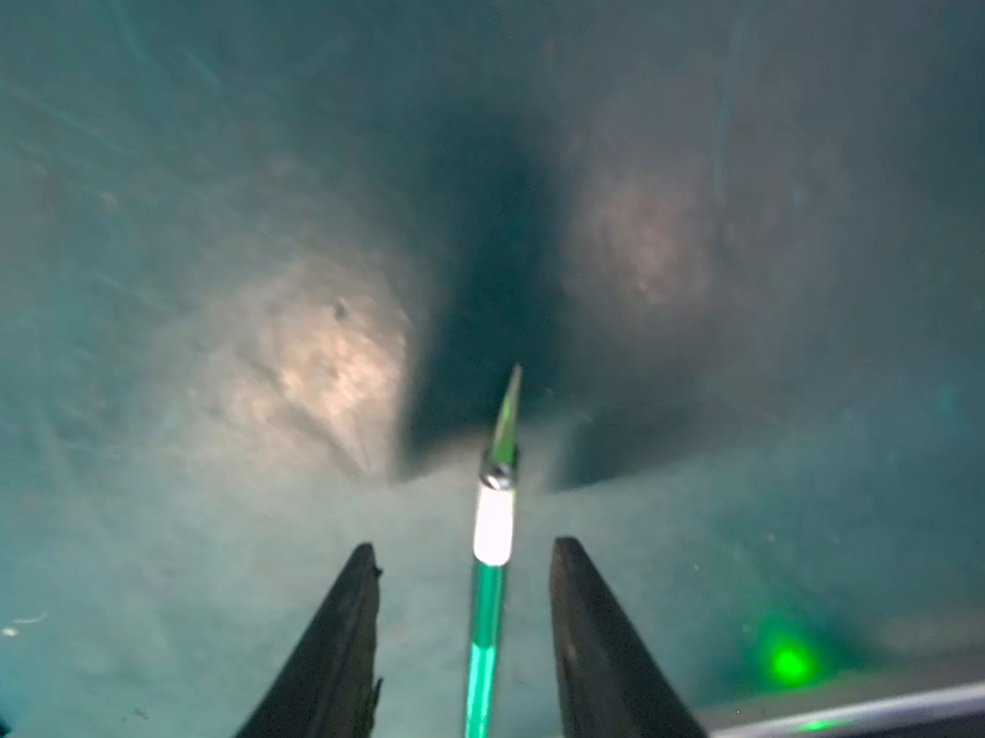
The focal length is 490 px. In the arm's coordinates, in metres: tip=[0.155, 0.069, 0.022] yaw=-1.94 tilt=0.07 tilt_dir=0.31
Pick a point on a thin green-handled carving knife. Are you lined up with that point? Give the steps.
Thin green-handled carving knife: pixel (485, 600)
Where the gripper would land: (461, 504)
Error right in the picture: about 0.007 m
Error up in the picture: about -0.025 m
Picture right, in the arm's axes = (cos(yaw), sin(yaw)) = (cos(-1.94), sin(-1.94)) = (-0.361, -0.933)
Picture up, in the arm's axes = (-sin(yaw), cos(yaw)) = (0.933, -0.361)
Move = error right * picture right + error up * picture up = 0.007 * (-0.361, -0.933) + (-0.025) * (0.933, -0.361) = (-0.026, 0.002) m
New position = tip + move = (0.155, 0.069) + (-0.026, 0.002) = (0.129, 0.071) m
Distance to move = sqrt((-0.026)^2 + 0.002^2) = 0.026 m
Lined up (within 0.02 m)? 0.026 >= 0.02, so no
